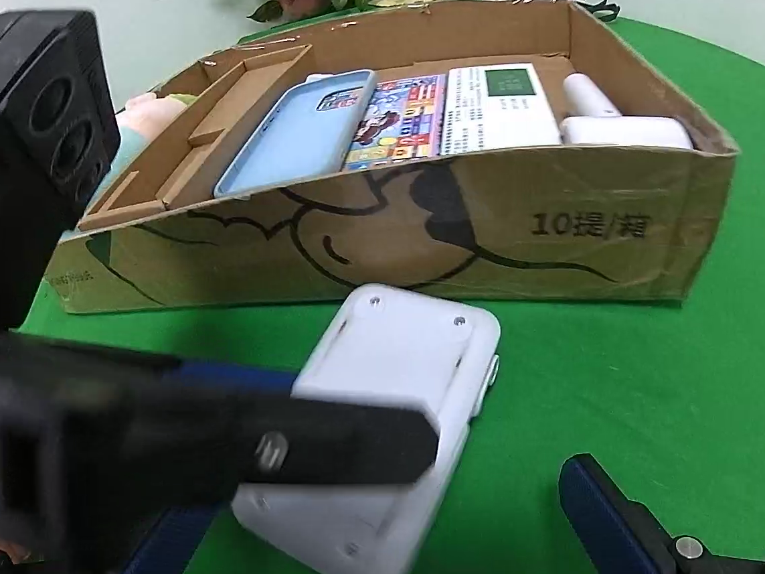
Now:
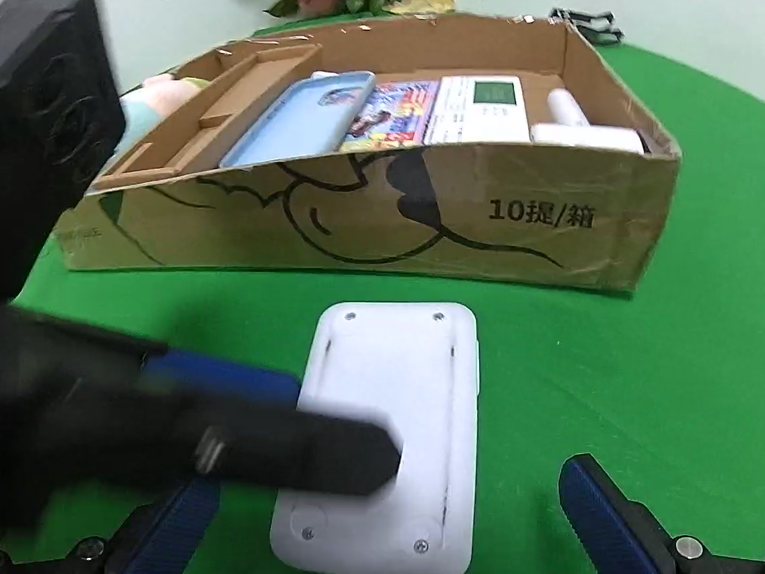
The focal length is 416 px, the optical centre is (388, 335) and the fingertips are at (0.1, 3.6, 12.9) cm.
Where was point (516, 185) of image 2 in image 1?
[561, 195]
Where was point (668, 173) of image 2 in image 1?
[726, 171]
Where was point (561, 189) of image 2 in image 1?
[611, 197]
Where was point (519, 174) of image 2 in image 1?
[565, 183]
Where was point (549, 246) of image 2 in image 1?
[596, 259]
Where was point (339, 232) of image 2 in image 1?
[358, 260]
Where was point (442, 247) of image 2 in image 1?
[477, 269]
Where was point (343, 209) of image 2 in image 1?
[360, 235]
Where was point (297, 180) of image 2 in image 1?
[304, 206]
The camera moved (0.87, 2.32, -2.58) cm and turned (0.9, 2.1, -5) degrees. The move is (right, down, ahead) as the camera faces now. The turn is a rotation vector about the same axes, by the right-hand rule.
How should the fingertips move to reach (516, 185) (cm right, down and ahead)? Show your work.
Match in image 1: (561, 195)
Lens distortion: too large to triangulate
Estimated depth ~ 18.9 cm
Right of the camera ~ 6.3 cm
Down from the camera ~ -7.4 cm
From the fingertips = (right, down, depth) - fingertips = (6.3, -7.4, 18.9) - (0.1, 3.6, 12.9) = (6.2, -11.0, 6.0) cm
Between the fingers? no
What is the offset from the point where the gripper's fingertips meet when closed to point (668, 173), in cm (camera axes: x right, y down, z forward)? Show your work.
Match in image 1: (726, 171)
Lens distortion: too large to triangulate
Estimated depth ~ 15.6 cm
Right of the camera ~ 13.6 cm
Down from the camera ~ -7.9 cm
From the fingertips = (right, down, depth) - fingertips = (13.6, -7.9, 15.6) - (0.1, 3.6, 12.9) = (13.5, -11.5, 2.7) cm
Between the fingers? no
